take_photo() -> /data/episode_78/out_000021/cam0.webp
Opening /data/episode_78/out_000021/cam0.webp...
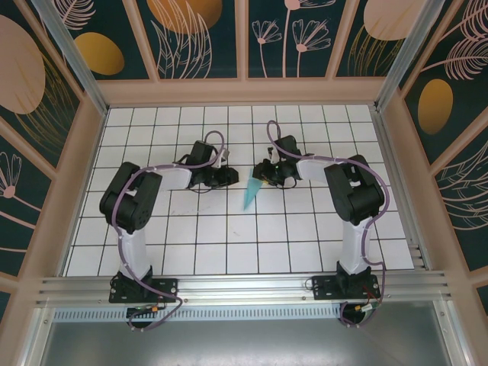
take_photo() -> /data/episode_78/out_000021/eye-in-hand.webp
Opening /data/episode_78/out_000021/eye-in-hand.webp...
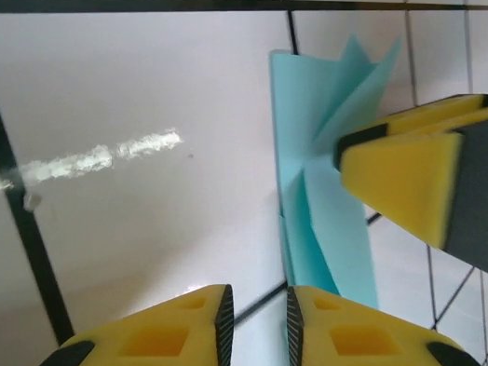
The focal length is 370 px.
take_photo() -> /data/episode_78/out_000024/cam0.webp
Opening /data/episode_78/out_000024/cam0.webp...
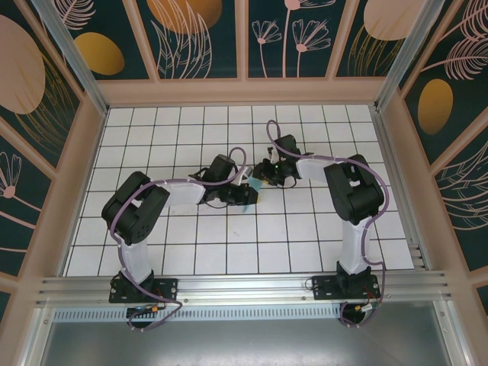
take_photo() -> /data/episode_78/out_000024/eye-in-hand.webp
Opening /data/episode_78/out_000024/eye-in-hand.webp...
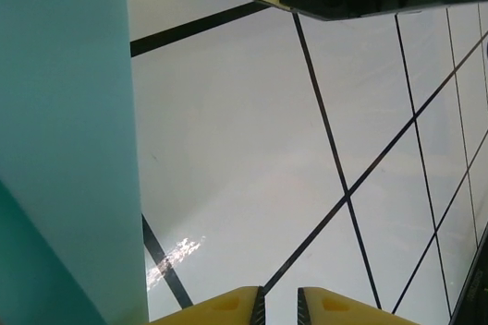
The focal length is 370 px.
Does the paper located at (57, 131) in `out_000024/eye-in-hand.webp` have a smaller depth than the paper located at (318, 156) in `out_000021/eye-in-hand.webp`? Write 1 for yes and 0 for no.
1
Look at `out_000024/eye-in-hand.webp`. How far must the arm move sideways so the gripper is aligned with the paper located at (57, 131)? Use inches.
2.2 to the left
